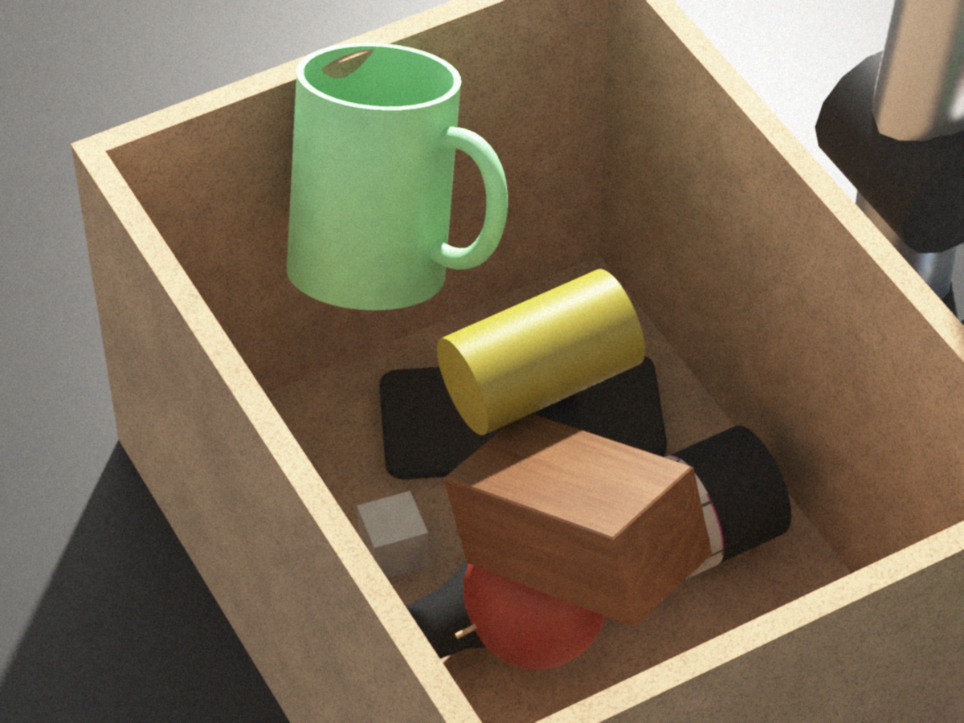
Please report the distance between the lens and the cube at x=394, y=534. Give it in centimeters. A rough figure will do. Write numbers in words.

One hundred forty-two centimetres

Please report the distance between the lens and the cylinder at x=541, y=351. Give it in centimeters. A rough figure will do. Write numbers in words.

One hundred twenty-eight centimetres

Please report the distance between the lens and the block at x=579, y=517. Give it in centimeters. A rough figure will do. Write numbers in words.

One hundred twenty-three centimetres

